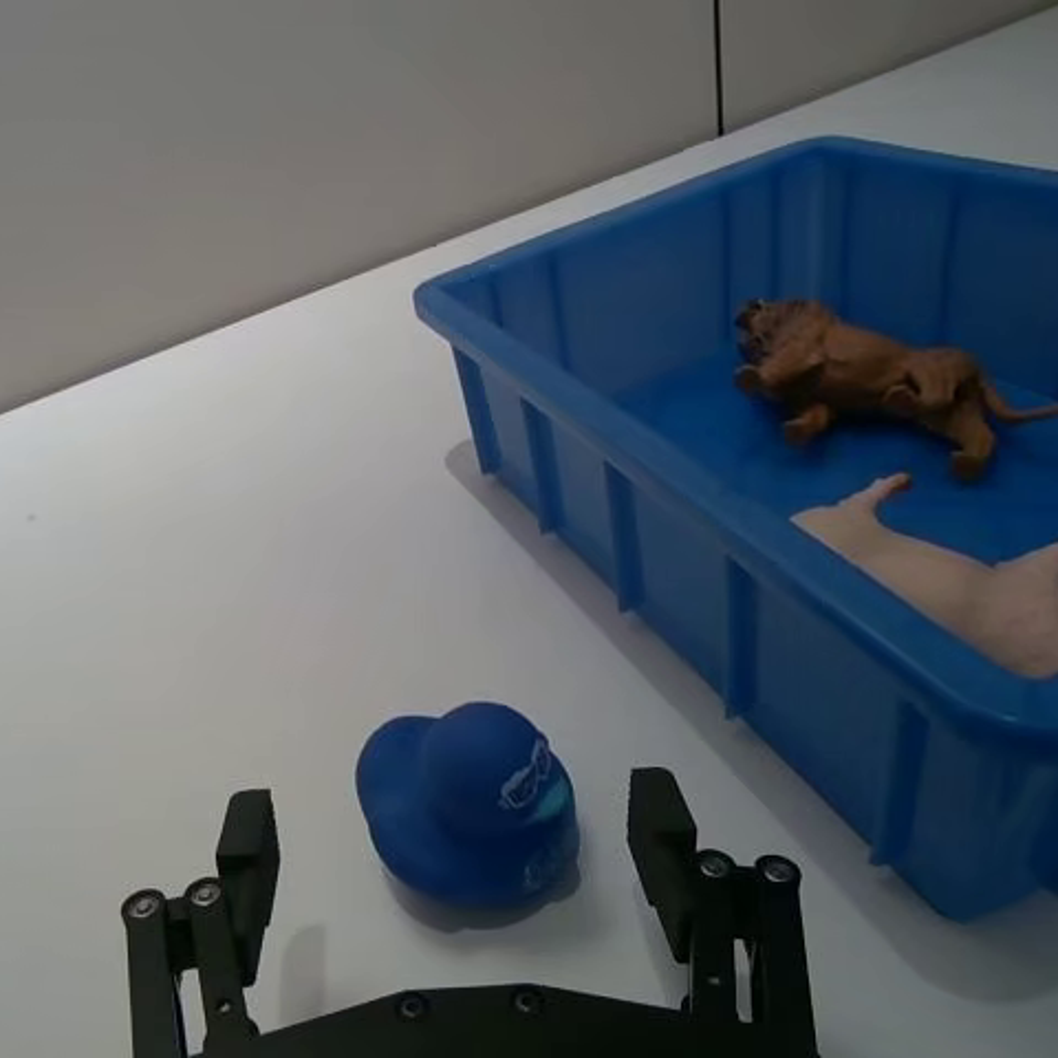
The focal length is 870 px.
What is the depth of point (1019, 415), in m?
0.25
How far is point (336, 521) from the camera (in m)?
0.32
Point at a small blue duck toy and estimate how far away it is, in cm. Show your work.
Location: (461, 792)
Endpoints: (372, 829), (572, 788)
Span in the image = √((572 - 372)² + (829 - 788)²) = 204 px
True span ≈ 4.1 cm
Depth = focal length × true span / span in the image = 870 × 4.1 / 204 = 17.5 cm
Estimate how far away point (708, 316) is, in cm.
33.3
